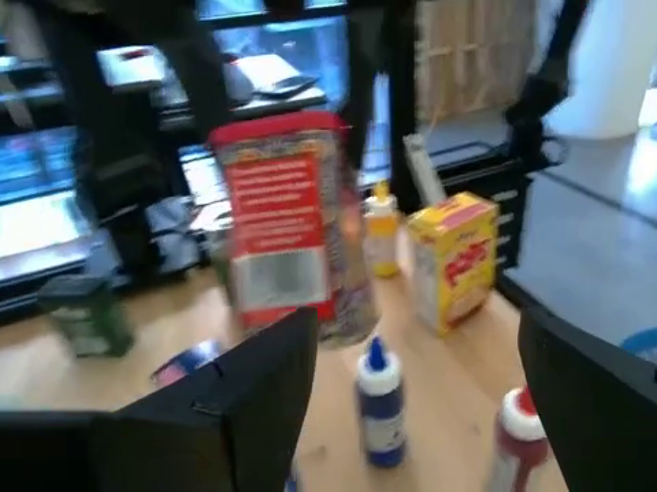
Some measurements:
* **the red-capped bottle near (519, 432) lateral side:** right
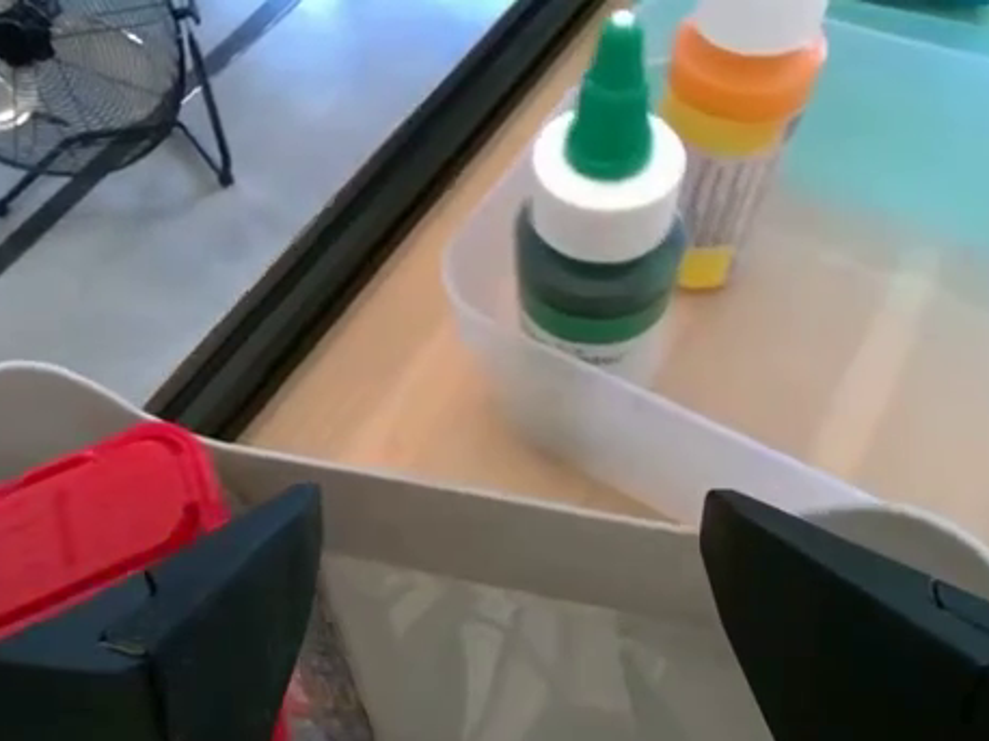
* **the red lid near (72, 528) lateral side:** left
